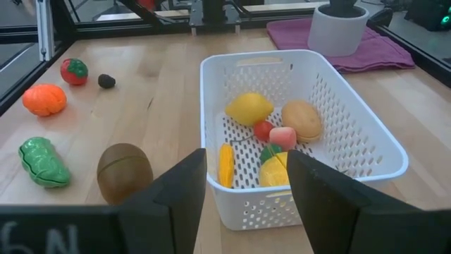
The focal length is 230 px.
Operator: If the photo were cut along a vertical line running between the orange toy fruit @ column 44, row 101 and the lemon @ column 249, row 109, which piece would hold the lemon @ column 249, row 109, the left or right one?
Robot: right
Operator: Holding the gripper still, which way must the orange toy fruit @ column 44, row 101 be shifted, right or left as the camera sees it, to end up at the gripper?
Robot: right
